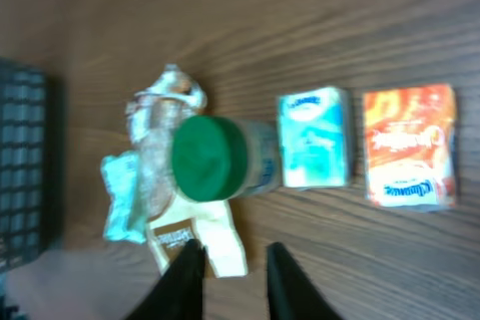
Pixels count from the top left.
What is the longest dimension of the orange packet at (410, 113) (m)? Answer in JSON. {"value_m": 0.074}
